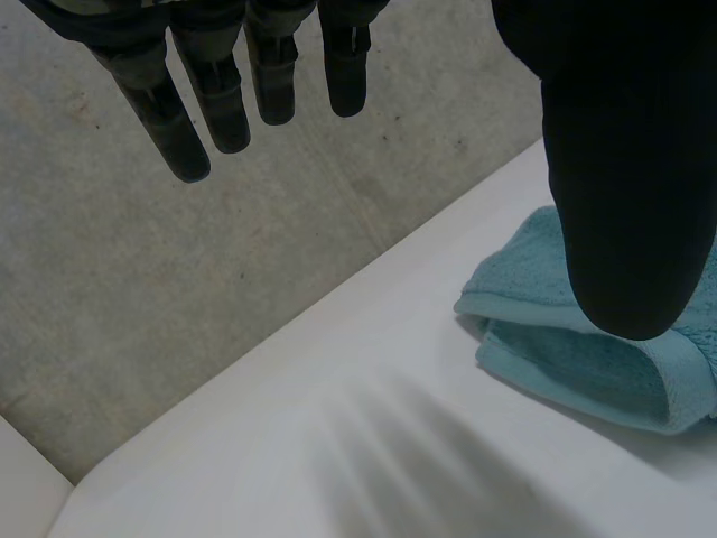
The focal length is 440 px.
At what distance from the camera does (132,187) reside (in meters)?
0.600

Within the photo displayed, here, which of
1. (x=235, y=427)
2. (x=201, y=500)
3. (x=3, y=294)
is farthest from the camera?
(x=3, y=294)

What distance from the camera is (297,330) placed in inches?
24.84

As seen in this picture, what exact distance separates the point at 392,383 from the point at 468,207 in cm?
38.6

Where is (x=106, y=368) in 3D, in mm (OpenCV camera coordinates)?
(-356, 135, 615)

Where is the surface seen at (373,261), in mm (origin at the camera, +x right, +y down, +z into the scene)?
(23, -18, 711)

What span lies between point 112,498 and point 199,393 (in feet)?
0.552

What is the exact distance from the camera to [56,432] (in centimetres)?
60.4

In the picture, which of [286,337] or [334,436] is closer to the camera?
[334,436]

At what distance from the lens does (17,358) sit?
1.907ft

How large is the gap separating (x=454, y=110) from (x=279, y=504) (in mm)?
644

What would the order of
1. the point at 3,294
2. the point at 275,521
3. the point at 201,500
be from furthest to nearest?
the point at 3,294 → the point at 201,500 → the point at 275,521

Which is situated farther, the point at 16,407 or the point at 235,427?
the point at 16,407

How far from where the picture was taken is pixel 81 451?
61.6 centimetres

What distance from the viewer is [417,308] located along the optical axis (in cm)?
49.0

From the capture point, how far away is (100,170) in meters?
0.587

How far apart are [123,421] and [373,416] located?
0.454m

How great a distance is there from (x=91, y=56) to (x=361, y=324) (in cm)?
49.4

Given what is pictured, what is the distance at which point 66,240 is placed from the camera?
1.914ft

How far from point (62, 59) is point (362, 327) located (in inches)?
20.23

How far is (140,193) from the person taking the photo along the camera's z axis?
1.982 ft

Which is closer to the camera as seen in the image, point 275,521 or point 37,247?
point 275,521

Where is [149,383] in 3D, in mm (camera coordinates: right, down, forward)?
(-305, 161, 634)
